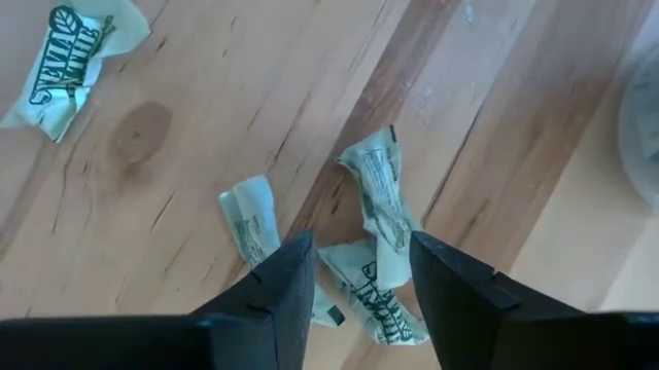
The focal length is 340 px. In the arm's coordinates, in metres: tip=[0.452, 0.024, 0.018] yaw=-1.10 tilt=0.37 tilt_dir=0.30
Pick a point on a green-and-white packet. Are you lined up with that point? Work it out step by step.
Green-and-white packet: pixel (97, 29)
Spot straight below the gripper: (355, 233)
Gap right in the picture ≈ -0.087 m
Gap up in the picture ≈ 0.069 m
Picture right, in the arm's axes = (cos(yaw), sin(yaw)) = (cos(-1.10), sin(-1.10)) = (0.454, -0.891)
Picture up, in the arm's axes = (-sin(yaw), cos(yaw)) = (0.891, 0.454)
Move = gap right × picture right + gap up × picture up = -0.087 × (0.454, -0.891) + 0.069 × (0.891, 0.454) = (0.022, 0.109) m
Goal = tip + move = (0.452, 0.024) + (0.022, 0.109) = (0.474, 0.133) m
Length of the move = √(0.022² + 0.109²) = 0.111 m
Lined up (within 0.02 m)? 0.111 ≥ 0.02, so no
